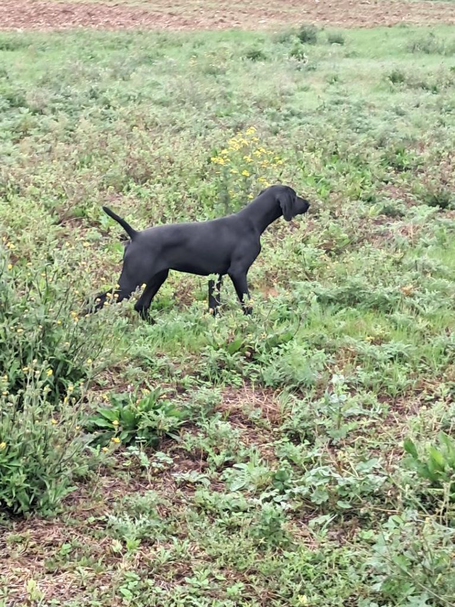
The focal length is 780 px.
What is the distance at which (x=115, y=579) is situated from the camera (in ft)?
11.2

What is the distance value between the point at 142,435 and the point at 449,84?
36.1 feet

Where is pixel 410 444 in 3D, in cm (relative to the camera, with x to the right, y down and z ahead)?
(97, 75, 414)

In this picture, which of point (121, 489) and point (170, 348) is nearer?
point (121, 489)

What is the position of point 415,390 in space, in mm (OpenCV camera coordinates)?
(1229, 567, 5113)

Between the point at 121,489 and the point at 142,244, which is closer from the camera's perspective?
the point at 121,489

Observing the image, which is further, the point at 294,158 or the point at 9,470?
the point at 294,158

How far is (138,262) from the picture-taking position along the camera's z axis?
537 centimetres

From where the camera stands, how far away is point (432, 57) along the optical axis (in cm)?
1642

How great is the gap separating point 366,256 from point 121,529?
4030 millimetres

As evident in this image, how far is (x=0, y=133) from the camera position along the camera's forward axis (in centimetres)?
993

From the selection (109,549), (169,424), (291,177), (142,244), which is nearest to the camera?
(109,549)

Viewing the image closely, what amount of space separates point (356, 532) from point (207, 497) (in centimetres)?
76

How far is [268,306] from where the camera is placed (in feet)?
19.7

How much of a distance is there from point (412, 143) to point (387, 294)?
4.60 m

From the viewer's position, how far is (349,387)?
505cm

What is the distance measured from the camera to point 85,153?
369 inches

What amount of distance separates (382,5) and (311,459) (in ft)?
75.9

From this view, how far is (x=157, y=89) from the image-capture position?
41.8 ft

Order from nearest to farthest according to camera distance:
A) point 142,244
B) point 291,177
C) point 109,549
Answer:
point 109,549
point 142,244
point 291,177

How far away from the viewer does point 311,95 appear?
42.0 feet

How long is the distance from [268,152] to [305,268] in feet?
8.15

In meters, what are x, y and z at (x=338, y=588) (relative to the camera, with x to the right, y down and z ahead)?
(0.48, 1.23, 3.39)
